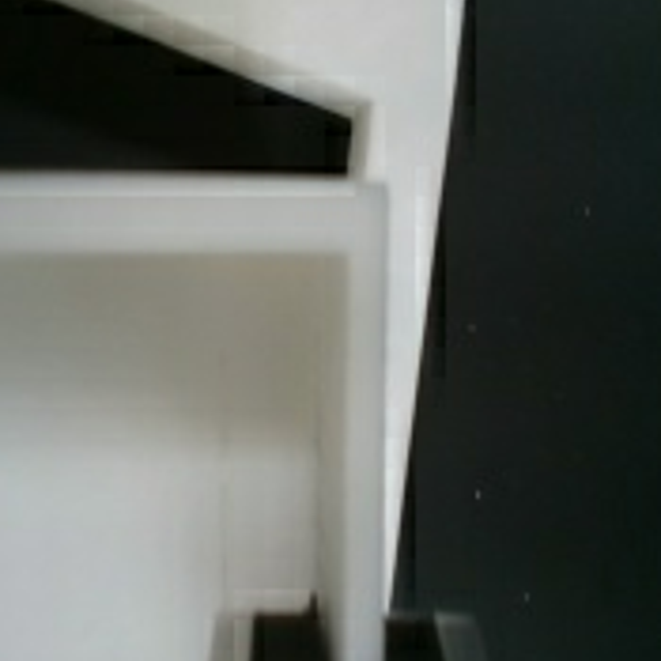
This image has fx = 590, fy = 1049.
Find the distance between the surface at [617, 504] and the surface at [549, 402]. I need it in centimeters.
about 3.1 centimeters

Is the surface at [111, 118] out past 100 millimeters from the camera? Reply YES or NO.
YES

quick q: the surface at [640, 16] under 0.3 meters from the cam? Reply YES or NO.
YES

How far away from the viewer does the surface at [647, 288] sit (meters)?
about 0.199 meters

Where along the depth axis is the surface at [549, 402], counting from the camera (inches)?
about 7.7 inches

